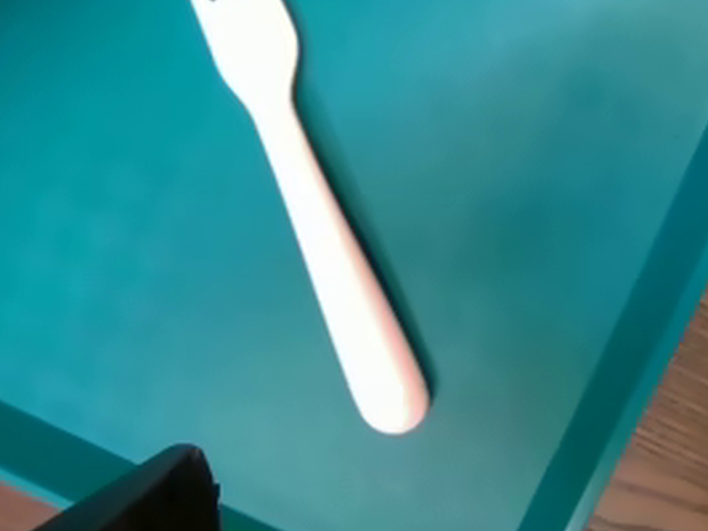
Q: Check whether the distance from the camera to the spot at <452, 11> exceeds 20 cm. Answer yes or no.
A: Yes
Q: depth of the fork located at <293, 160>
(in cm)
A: The depth is 25.5 cm.
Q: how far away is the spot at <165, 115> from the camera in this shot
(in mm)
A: Approximately 273 mm.
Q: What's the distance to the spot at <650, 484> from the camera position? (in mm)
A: About 259 mm from the camera.
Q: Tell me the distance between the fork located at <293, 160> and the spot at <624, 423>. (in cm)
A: ~12.1 cm
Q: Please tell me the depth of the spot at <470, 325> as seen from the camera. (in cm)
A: Maybe 26.0 cm.
